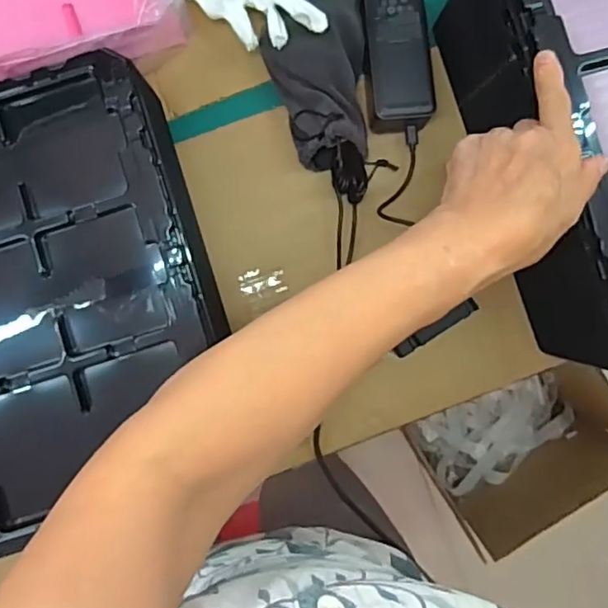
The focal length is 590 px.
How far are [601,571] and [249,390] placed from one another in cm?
135.0

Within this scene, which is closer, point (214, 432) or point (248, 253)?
point (214, 432)

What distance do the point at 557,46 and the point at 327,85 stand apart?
7.17 inches

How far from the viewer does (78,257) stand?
0.748m

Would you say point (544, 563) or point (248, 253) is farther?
point (544, 563)

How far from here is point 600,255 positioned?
1.357ft

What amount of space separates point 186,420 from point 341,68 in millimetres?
345

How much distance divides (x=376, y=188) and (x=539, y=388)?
0.568 m

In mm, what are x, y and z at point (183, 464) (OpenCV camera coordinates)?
(-56, 70, 280)

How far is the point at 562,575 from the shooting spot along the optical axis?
1.370 m

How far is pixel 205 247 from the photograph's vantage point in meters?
0.542

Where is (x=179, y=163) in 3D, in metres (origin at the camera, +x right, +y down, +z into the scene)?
(-0.118, -0.135, 0.531)

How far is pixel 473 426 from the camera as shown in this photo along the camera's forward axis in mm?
1013

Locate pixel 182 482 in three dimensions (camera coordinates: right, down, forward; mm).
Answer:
(-56, 76, 278)

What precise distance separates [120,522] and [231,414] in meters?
0.064

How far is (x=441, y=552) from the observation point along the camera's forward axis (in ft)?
4.243

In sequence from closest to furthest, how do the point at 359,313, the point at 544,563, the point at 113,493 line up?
the point at 113,493, the point at 359,313, the point at 544,563

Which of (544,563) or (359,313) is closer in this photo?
(359,313)

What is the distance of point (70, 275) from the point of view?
29.17 inches

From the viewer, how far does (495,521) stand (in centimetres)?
89.5

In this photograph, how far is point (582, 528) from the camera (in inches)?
54.64

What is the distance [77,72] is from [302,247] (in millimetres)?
246

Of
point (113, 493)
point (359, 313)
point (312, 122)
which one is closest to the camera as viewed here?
point (113, 493)
